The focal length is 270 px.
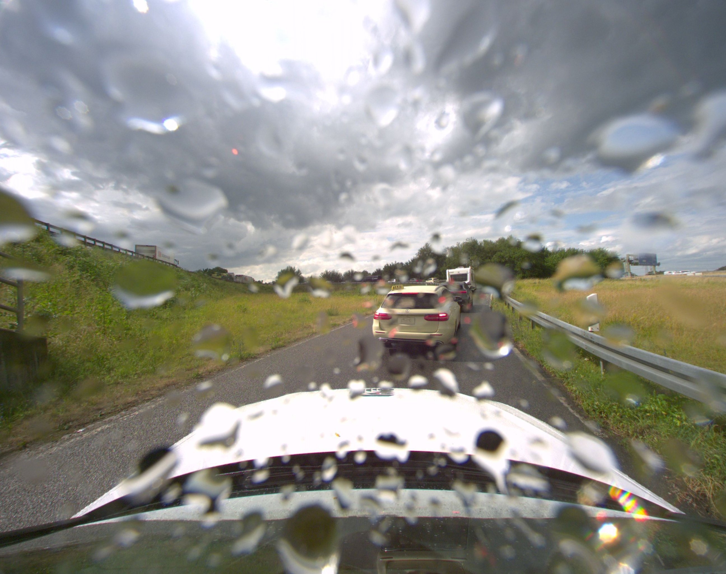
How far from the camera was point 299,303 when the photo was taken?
22.3 m

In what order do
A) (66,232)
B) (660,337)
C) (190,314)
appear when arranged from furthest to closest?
(66,232), (190,314), (660,337)

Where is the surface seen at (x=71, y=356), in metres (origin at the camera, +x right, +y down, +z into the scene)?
(-5.73, 1.36, 5.26)

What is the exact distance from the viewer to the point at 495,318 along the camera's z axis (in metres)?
10.3

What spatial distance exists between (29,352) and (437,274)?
72.1 meters

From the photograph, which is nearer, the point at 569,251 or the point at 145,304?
the point at 145,304

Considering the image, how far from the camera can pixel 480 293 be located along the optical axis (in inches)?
1054

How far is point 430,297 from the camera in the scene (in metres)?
5.68

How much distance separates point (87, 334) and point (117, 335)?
142 cm

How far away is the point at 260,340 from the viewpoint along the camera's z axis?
28.0ft

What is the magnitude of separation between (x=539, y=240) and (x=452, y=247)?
21.4 meters

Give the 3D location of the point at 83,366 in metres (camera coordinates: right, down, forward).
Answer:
(-5.33, 1.50, 5.08)

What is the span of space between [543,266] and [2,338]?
2994 inches

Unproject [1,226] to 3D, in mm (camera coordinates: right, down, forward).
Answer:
(-15663, -2494, 11598)

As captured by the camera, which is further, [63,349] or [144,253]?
[144,253]

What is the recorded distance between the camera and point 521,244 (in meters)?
67.3

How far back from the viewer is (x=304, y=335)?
8.56 m

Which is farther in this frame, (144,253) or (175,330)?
(144,253)

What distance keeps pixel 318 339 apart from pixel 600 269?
71.7 m

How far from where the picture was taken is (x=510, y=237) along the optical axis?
7477cm

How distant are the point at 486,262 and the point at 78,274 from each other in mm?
68480

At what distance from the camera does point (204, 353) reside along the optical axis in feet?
23.0

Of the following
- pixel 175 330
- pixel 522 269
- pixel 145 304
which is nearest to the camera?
pixel 175 330
